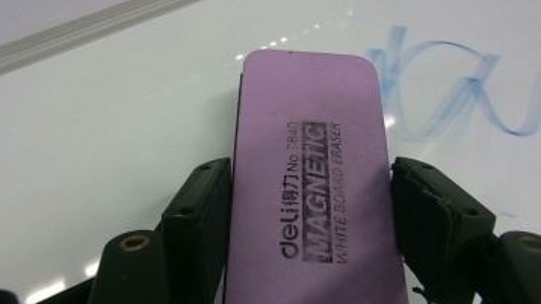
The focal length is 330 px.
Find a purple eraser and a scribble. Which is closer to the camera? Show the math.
Purple eraser: pixel (315, 301), depth ≈ 7.8 cm
Scribble: pixel (466, 97), depth ≈ 15.3 cm
Comparison: 7.8 < 15.3
Answer: purple eraser
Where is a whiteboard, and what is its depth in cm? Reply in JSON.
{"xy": [91, 129], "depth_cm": 14.5}
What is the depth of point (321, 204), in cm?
8.8
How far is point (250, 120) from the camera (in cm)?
9.8
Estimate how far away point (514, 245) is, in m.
0.063
